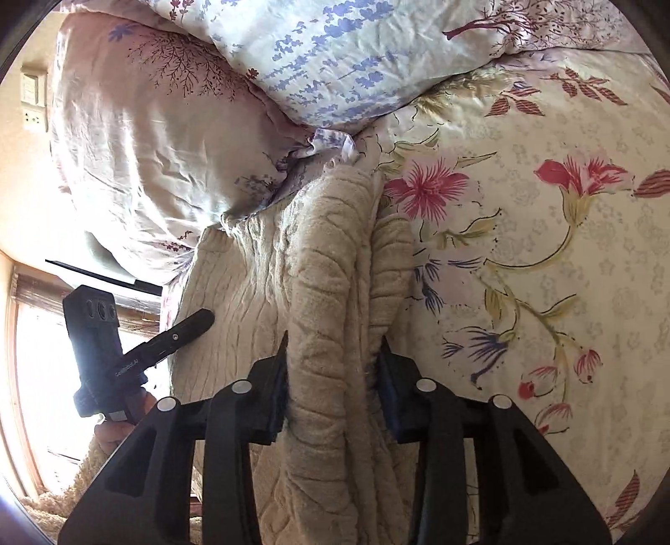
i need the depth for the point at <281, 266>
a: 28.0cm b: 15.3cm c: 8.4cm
b
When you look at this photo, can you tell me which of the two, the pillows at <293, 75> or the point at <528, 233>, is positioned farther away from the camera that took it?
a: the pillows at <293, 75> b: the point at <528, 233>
a
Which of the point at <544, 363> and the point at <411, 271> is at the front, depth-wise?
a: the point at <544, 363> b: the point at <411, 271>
a
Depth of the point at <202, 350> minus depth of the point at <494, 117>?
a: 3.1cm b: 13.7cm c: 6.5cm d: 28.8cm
c
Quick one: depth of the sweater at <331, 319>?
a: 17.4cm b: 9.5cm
b
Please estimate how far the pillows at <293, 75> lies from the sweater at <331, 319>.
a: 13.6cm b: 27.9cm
a
